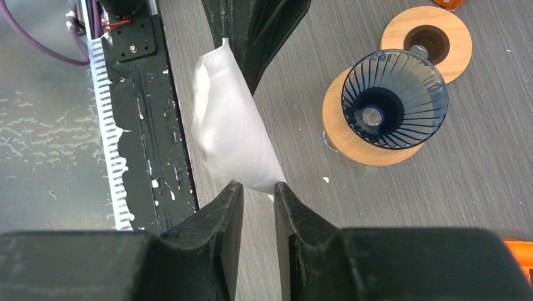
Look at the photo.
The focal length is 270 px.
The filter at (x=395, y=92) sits 229 mm from the gripper's fingertips.
